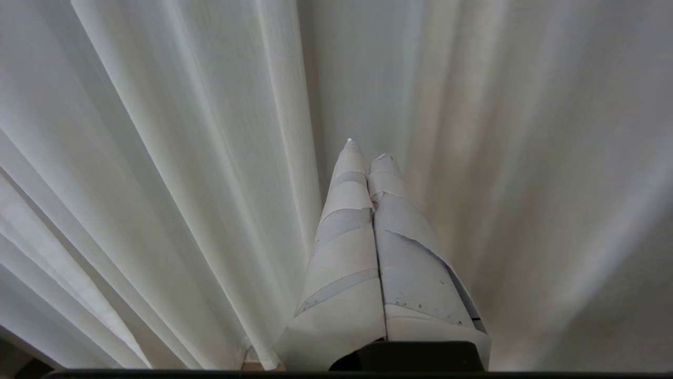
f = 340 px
Q1. Tell me how far it is between the surface at column 110, row 290 and the curtains near column 157, row 158. [millimeters]
A1. 300

Q2. I'd like the distance from the camera to the curtains near column 157, row 158. [millimeters]
A2. 520

Q3. Where along the depth axis is the surface at column 100, row 262, counting from the camera in millimeters?
A3. 584

Q4. Need depth of the surface at column 83, row 310 from the camera. [millimeters]
A4. 662

Q5. How far is the surface at column 83, row 310 located from the surface at column 136, row 158 in millimeters?
A5. 366

Q6. Pick the farther one: the surface at column 110, row 290 or the surface at column 136, row 158.
A6. surface at column 110, row 290

Q7. Tell me how far into the scene the surface at column 59, row 296 sits, measured from the camera. [millimeters]
A7. 627

Q8. Could you estimate how far the surface at column 82, row 262 is from the camera in millimeters?
A8. 577

